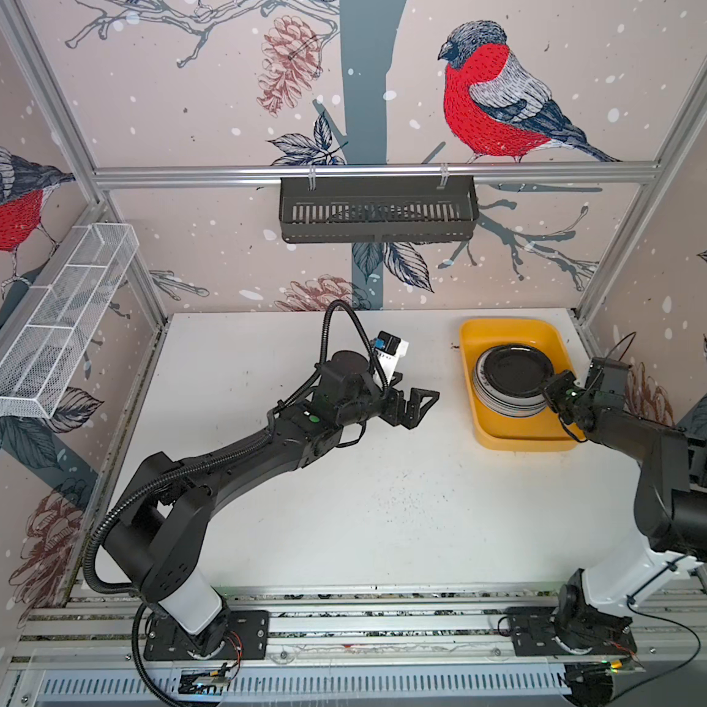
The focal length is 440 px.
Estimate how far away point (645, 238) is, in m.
1.02
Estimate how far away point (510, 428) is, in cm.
98.9
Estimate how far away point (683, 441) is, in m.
0.51
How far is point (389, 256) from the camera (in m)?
1.15
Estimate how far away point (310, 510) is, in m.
0.88
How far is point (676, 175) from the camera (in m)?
0.93
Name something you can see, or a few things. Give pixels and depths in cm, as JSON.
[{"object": "black hanging wire basket", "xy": [409, 212], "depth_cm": 106.8}]
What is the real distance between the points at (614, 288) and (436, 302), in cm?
45.3
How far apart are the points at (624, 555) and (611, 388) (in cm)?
28.8
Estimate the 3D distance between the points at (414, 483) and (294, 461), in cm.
40.6
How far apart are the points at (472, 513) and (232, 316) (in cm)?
79.2
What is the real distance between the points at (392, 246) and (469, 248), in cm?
19.5
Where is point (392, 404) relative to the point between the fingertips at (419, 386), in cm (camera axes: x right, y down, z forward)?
-5.7, 2.2, -8.6
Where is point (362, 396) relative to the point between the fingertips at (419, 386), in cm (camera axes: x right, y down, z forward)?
-10.6, 0.9, -10.0
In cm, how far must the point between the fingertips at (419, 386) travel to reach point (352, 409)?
17.1
